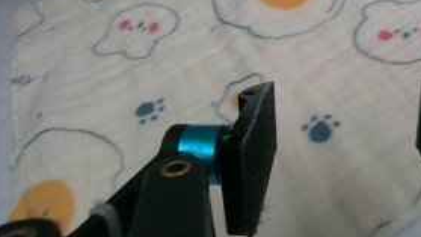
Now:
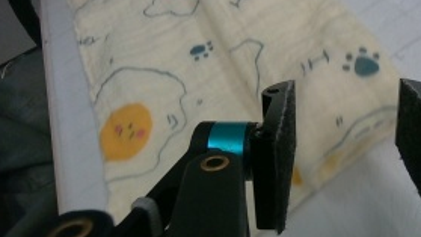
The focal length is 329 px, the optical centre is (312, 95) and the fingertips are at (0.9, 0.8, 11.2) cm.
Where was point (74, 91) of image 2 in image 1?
out of view
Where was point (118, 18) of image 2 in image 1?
[62, 53]
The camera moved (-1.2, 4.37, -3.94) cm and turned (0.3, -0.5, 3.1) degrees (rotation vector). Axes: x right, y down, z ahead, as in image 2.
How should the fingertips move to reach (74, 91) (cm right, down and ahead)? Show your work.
Same point in image 1: out of view, so can't triangulate
Depth by eye ≈ 22.2 cm
Right of the camera ≈ -16.3 cm
Down from the camera ≈ -0.3 cm
From the fingertips = (right, down, depth) − fingertips = (-16.3, -0.3, 22.2) − (0.9, 0.8, 11.2) = (-17.2, -1.1, 11.0) cm
If I closed now, would that point be between the fingertips? no
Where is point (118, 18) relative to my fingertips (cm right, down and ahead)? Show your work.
Same point in image 1: (62, 53)
Lens distortion: small
Without the rotation = (62, 53) rotated by (-0.3, 0.5, -3.1) degrees = (65, 68)
Parallax in x = 65 − 118 = -53 px
Pixels from centre = 65 − 312 = -247 px
Depth = (focal length × move right − pixels from centre × move ahead) ÷ parallax = (329 × (-1.2) − (-247) × (-3.94)) ÷ (-53) = (-394.8 − 973.18) ÷ (-53) = -1367.98 ÷ (-53) = 25.8 cm
Right of the camera ≈ -15.4 cm
Down from the camera ≈ -6.1 cm
From the fingertips = (right, down, depth) − fingertips = (-15.4, -6.1, 25.8) − (0.9, 0.8, 11.2) = (-16.3, -6.9, 14.6) cm
If I closed now, would that point be between the fingertips? no
